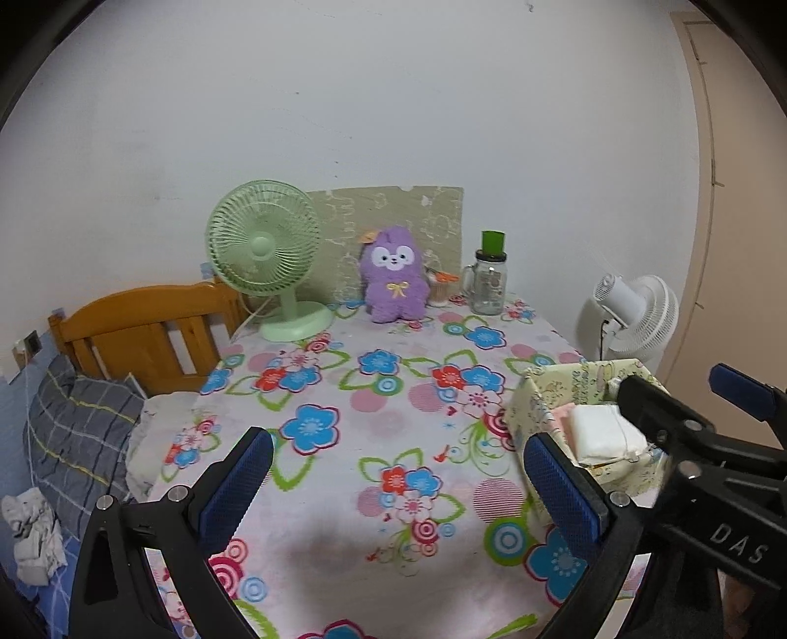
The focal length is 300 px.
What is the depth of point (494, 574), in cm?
21.0
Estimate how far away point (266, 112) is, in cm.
50.5
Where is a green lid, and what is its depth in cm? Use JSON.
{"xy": [493, 240], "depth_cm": 60.4}
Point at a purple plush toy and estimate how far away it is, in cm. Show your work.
Position in the image: (397, 289)
Opposite edges: (364, 280), (422, 270)
Size in the image = sqrt((422 - 364)^2 + (280 - 270)^2) = 59 px
Physical size ≈ 12.8 cm
Distance = focal length * physical size / size in the image = 300 * 12.8 / 59 = 65.1 cm
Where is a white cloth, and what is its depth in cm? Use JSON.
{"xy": [602, 435], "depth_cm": 25.2}
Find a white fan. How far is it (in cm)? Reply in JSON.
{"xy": [643, 307], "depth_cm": 66.0}
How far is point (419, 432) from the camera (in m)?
0.38
